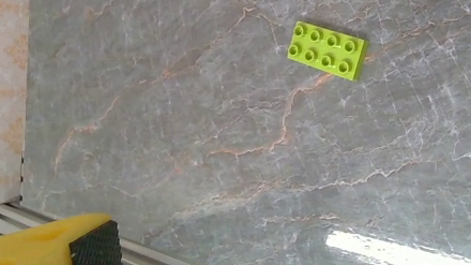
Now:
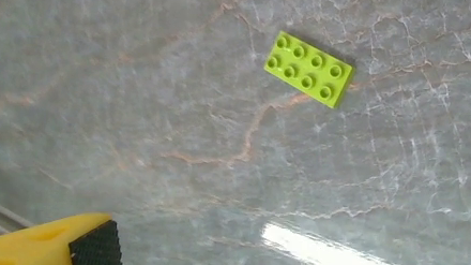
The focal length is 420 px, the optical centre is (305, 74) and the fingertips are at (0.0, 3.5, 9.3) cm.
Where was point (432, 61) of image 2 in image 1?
[436, 21]
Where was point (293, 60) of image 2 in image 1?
[312, 44]
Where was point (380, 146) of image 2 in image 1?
[401, 107]
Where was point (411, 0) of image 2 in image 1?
out of view
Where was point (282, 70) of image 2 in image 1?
[303, 55]
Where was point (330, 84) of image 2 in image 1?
[347, 58]
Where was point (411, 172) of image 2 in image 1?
[433, 125]
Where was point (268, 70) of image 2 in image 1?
[291, 58]
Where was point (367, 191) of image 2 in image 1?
[396, 150]
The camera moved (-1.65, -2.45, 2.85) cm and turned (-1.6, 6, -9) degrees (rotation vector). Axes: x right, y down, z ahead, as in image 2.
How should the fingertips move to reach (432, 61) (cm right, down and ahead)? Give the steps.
In image 1: (436, 21)
Lens distortion: small
With the camera's turn undone = (436, 21) rotated by (1.6, -6, 9) degrees = (397, 28)
Parallax in x = 397 - 432 = -35 px
Pixels from centre = 397 - 305 = 92 px
Depth = (focal length * move right - pixels from centre * move ahead) / parallax = (420 * (-1.65) - 92 * 2.85) / (-35) = (-693 - 262.2) / (-35) = -955.2 / (-35) = 27.3 cm
Right of the camera = (x - centre x) * depth / focal length = (432 - 305) * 27.3 / 420 = 8.3 cm
Down from the camera = (y - centre y) * depth / focal length = (61 - 74) * 27.3 / 420 = -0.8 cm
From the fingertips = (right, down, depth) - fingertips = (8.3, -0.8, 27.3) - (0.0, 3.5, 9.3) = (8.3, -4.3, 18.0) cm
If I closed now, would that point be between the fingertips? no
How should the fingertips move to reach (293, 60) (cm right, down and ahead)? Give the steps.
In image 1: (312, 44)
Lens distortion: small
With the camera's turn undone = (312, 44) rotated by (1.6, -6, 9) degrees = (274, 30)
Parallax in y = 30 - 60 = -30 px
Pixels from centre = 30 - 74 = -44 px
Depth = (focal length * move down - pixels from centre * move ahead) / parallax = (420 * (-2.45) - (-44) * 2.85) / (-30) = (-1029 - (-125.4)) / (-30) = -903.6 / (-30) = 30.1 cm
Right of the camera = (x - centre x) * depth / focal length = (293 - 305) * 30.1 / 420 = -0.9 cm
Down from the camera = (y - centre y) * depth / focal length = (60 - 74) * 30.1 / 420 = -1.0 cm
From the fingertips = (right, down, depth) - fingertips = (-0.9, -1.0, 30.1) - (0.0, 3.5, 9.3) = (-0.9, -4.5, 20.8) cm
If I closed now, would that point be between the fingertips? no
